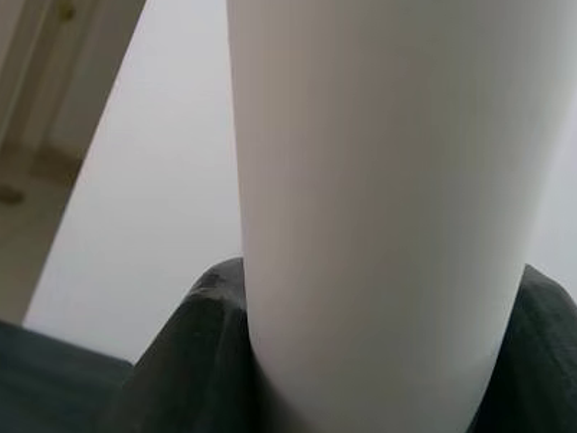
The estimated depth of the white tapered plastic table leg located at (400, 183) from the camera is 53 mm.
Point (111, 151) is more remote from the camera than point (559, 302) by 446 mm.
Relative to the camera, point (530, 289) sits at a depth of 72 mm.
Point (554, 328) is at a depth of 65 mm.
Between the white tapered plastic table leg located at (400, 183) and point (423, 179), the distance is 2 mm.
As the crow flies, point (197, 318) to point (530, 289) is 41 mm.
From point (533, 199) to point (111, 151) it is 495 mm.
